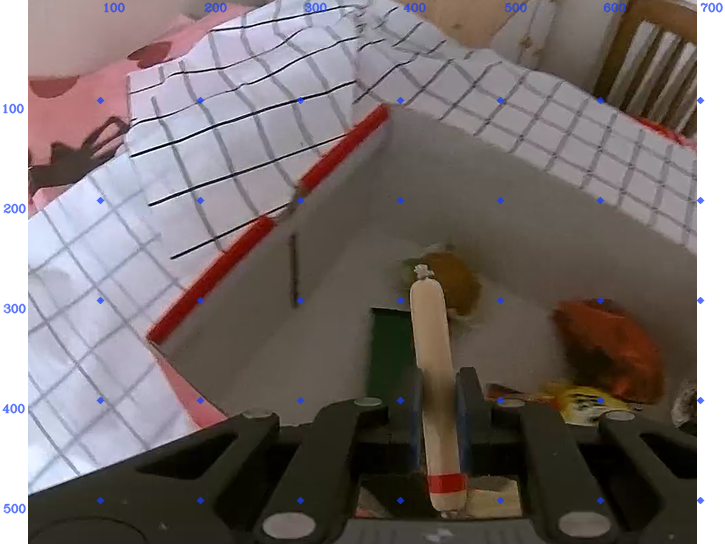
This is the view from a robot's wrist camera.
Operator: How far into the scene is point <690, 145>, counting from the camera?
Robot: Approx. 79.9 cm.
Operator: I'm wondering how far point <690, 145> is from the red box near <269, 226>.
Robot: Approx. 89.8 cm.
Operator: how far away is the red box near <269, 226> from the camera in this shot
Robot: Approx. 24.6 cm.
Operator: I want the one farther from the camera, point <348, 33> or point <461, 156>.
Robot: Point <348, 33>.
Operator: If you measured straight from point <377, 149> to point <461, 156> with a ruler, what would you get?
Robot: Approx. 5.4 cm.
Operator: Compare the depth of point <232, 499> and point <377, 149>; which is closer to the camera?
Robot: Point <232, 499>.
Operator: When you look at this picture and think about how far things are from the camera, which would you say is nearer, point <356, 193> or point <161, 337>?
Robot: Point <161, 337>.
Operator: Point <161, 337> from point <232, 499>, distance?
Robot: Approx. 14.6 cm.
